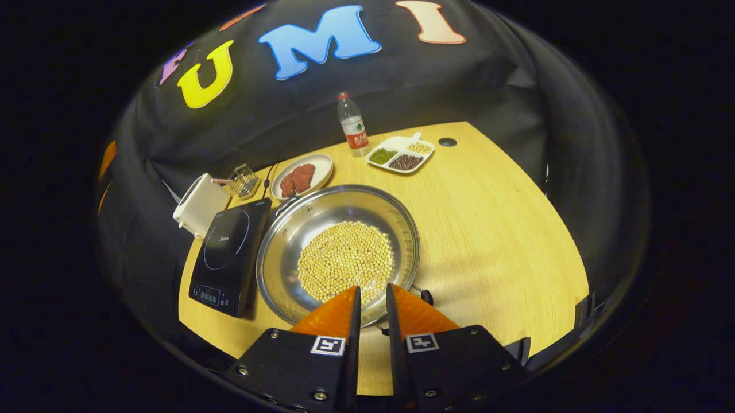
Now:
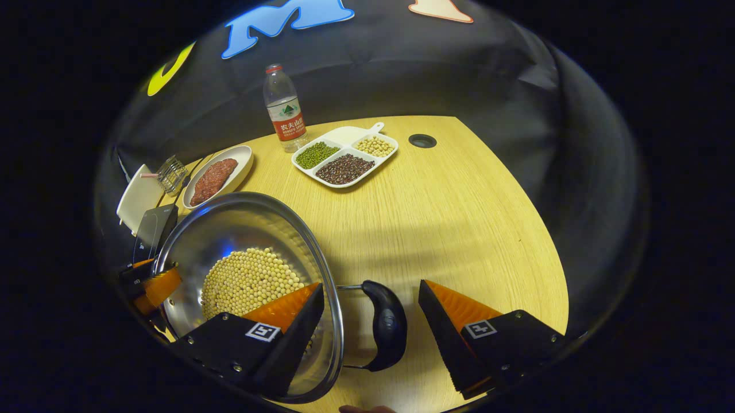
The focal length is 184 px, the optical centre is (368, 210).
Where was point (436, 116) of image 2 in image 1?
[453, 122]
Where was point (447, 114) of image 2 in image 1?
[460, 120]
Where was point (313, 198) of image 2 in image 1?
[391, 181]
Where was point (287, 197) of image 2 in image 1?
[372, 183]
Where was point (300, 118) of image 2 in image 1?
[365, 132]
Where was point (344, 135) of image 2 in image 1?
[396, 142]
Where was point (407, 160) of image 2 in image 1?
[441, 155]
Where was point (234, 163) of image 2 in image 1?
[313, 166]
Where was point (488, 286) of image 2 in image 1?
[499, 213]
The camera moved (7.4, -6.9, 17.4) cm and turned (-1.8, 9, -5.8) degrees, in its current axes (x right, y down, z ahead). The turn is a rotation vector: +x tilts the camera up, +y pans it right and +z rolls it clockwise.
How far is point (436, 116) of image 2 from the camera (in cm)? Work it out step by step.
Same point in image 1: (453, 122)
Lens distortion: too large to triangulate
Depth by eye ~ 40.3 cm
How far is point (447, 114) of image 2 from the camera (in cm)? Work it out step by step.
Same point in image 1: (460, 120)
Lens distortion: too large to triangulate
Depth by eye ~ 39.6 cm
